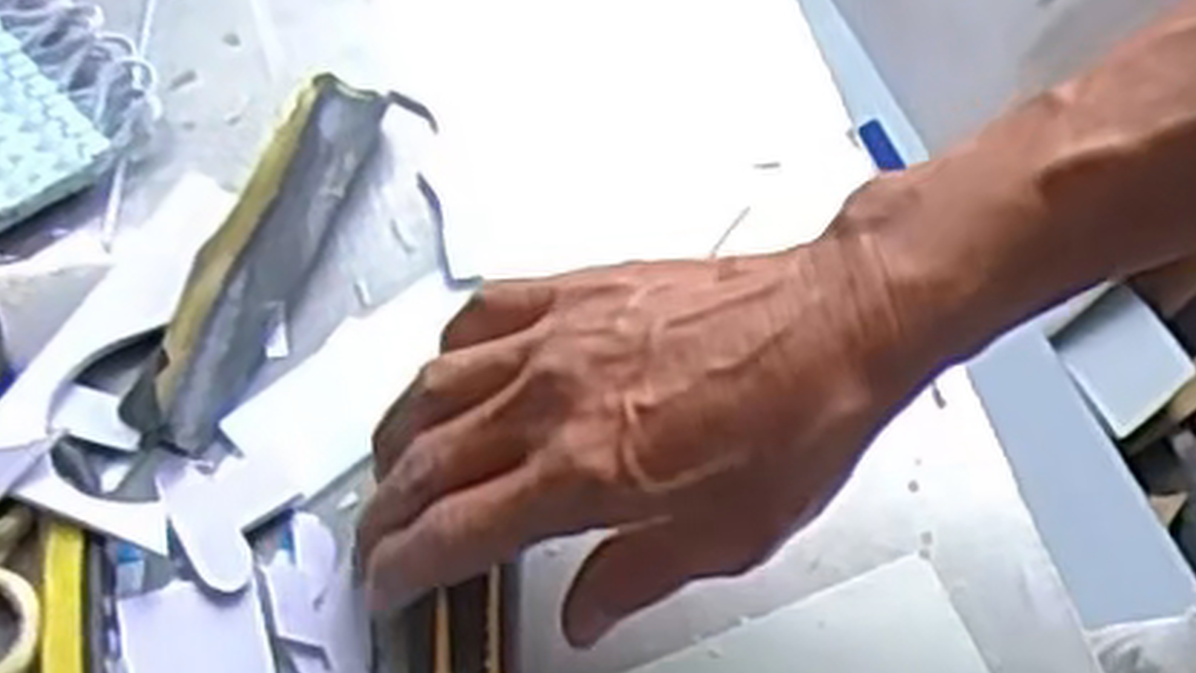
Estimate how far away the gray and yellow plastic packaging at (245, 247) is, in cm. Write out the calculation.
Opposite edges: (353, 86), (154, 447)
Physical size ≈ 13.2 cm
Size in pixels = √((353 − 154)² + (447 − 86)²) = 412 px
Focal length ≈ 1660 px
Distance from the camera = focal length × physical size ÷ size in pixels = 1660 × 13.2 ÷ 412 = 53.2 cm
